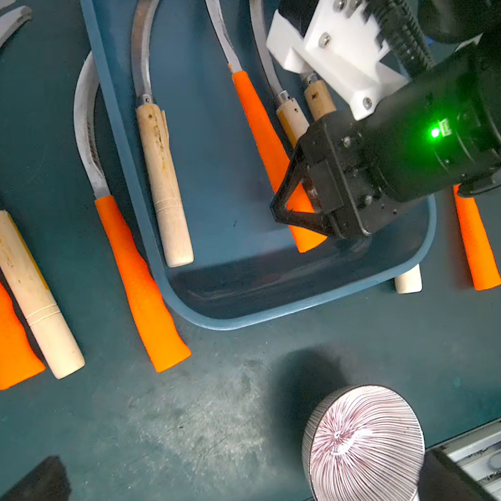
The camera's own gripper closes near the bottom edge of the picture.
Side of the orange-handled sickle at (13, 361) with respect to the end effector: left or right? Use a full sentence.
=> To bring the tool in line with the orange-handled sickle at (13, 361), nudge it left.
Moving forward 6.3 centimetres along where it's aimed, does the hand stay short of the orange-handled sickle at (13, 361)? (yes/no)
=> Yes
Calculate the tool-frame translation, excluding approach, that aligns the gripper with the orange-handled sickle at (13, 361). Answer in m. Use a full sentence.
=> The alignment correction needed for the orange-handled sickle at (13, 361) in the end effector's frame is 0.161 metres to the left and 0.067 metres down.
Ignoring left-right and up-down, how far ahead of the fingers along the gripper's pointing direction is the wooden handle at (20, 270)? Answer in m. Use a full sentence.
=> Along the gripper's pointing direction, the wooden handle at (20, 270) lies ahead of the fingertips by 0.171 metres.
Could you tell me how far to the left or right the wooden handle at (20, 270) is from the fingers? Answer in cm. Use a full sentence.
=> Measured left/right from the fingertips, the wooden handle at (20, 270) sits 15.9 centimetres to the left.
